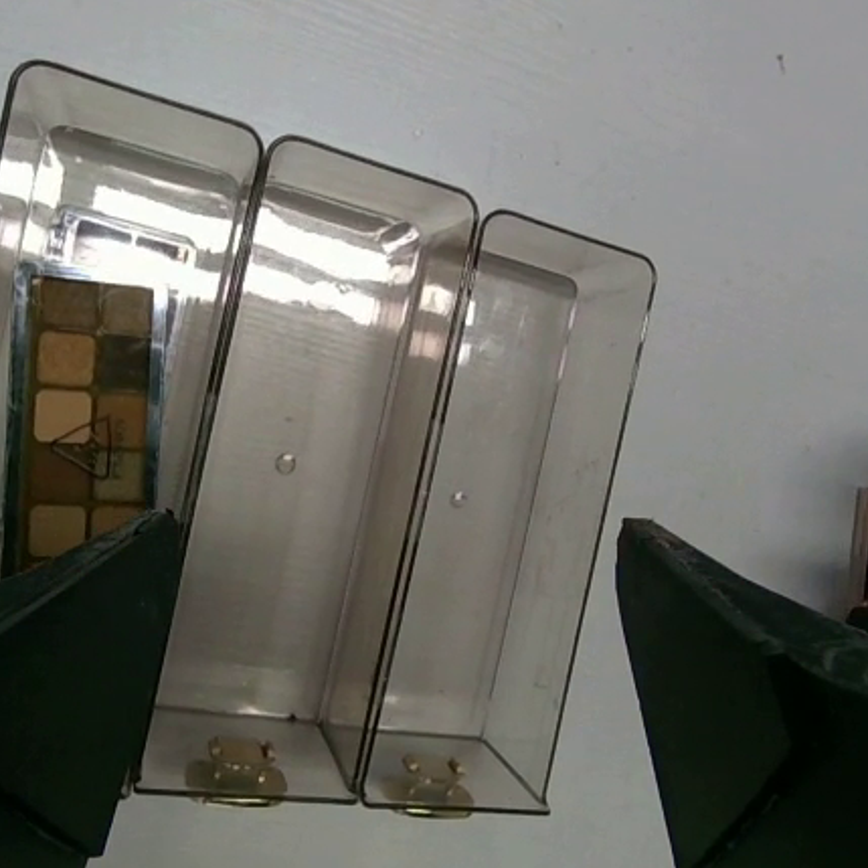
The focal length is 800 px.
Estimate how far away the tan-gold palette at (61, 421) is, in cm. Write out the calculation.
Actual span ≈ 4.9 cm
Edge pixels: (11, 418), (156, 427)
Span in pixels = √((156 − 11)² + (427 − 418)²) = 145 px
Distance = focal length × actual span / span in pixels = 800 × 4.9 / 145 = 27.0 cm
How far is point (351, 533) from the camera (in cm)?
34.5
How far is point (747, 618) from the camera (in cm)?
9.4
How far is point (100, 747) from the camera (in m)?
0.116
